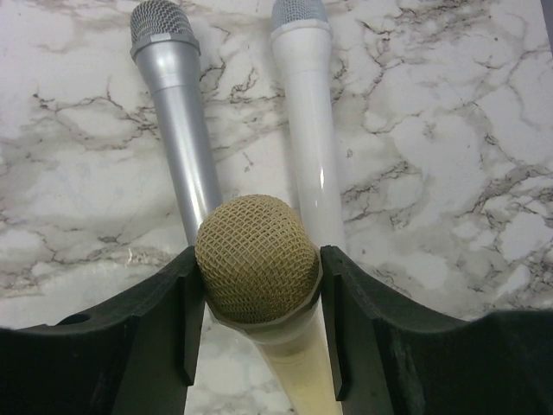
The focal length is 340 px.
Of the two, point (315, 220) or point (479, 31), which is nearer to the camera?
point (315, 220)

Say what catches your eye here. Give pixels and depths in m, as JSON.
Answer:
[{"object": "silver microphone", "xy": [177, 121], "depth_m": 0.238}]

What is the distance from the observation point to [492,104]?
0.312 metres

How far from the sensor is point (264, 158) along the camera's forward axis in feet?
0.918

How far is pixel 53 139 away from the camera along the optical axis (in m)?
0.257

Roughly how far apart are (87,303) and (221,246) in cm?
19.2

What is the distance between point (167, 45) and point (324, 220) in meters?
0.166

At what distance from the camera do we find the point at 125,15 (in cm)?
26.9

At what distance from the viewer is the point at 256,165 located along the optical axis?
0.279 meters

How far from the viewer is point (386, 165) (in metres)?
0.294

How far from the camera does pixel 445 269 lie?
11.74 inches

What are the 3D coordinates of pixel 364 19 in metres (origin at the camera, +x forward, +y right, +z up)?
(0.298, 0.076, 0.168)

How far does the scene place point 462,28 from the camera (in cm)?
31.1

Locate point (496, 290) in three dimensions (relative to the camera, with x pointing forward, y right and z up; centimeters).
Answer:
(30.5, 19.7, -7.4)

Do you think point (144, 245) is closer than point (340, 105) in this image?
Yes

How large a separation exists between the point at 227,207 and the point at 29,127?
0.219 meters

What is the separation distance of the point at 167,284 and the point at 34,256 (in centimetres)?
21.6

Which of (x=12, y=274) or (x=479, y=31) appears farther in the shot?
(x=479, y=31)
